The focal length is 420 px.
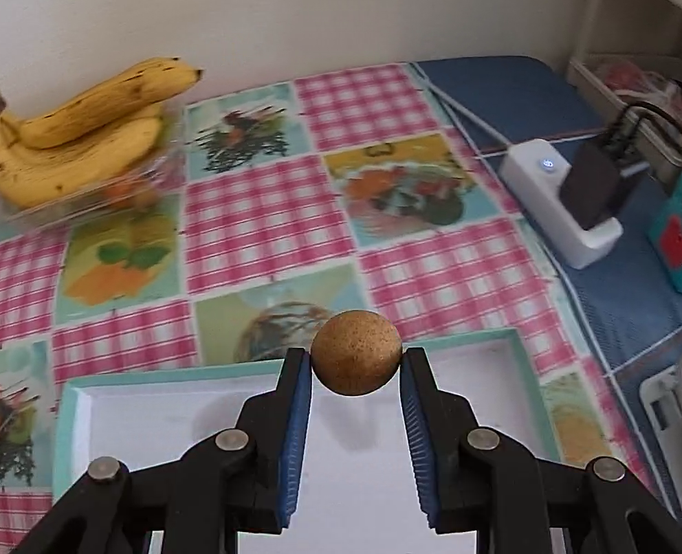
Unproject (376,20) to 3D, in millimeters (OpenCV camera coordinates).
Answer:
(37, -276, 393)

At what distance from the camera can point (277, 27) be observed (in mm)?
376

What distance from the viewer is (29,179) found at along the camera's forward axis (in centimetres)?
26.7

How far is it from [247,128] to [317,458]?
0.30 m

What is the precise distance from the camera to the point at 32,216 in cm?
27.0

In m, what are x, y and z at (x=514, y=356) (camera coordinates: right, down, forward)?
(0.106, 0.050, 0.240)

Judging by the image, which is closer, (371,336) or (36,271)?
(371,336)

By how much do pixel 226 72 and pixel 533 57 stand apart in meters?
0.39

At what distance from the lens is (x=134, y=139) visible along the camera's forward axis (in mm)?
295

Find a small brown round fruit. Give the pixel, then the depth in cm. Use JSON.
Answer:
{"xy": [355, 352], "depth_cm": 11.5}

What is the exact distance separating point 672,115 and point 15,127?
695mm

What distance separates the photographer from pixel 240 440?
0.08 meters

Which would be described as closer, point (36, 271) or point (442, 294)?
point (442, 294)

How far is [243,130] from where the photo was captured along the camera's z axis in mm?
385

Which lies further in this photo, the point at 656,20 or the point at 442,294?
the point at 656,20

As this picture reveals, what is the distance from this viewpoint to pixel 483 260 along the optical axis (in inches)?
11.26

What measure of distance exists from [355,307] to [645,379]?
8.56 inches

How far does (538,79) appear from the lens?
428mm
